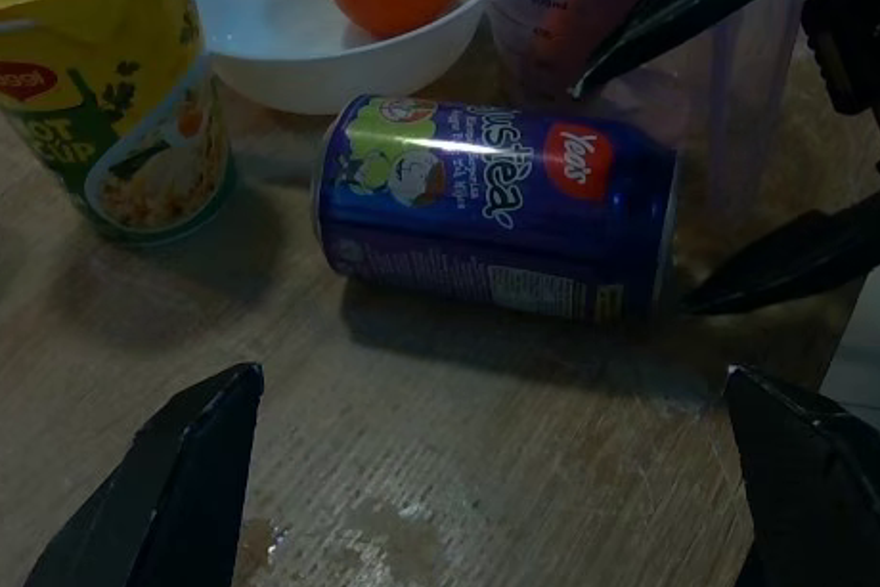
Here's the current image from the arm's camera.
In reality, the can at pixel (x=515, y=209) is 6 centimetres wide.
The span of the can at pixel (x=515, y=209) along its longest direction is 12 centimetres.
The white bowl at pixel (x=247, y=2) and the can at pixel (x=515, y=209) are 23 centimetres apart.
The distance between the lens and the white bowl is 39 centimetres.
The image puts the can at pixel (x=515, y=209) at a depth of 24 centimetres.
